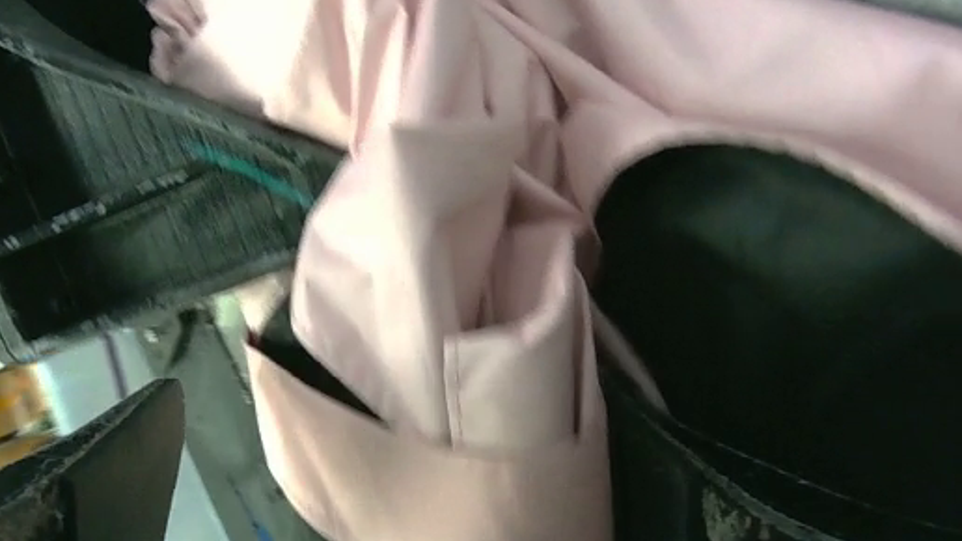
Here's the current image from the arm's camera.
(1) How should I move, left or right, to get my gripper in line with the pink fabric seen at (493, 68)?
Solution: right
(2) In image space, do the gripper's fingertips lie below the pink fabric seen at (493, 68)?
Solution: yes
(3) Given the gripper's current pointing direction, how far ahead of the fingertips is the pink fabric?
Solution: 3 cm
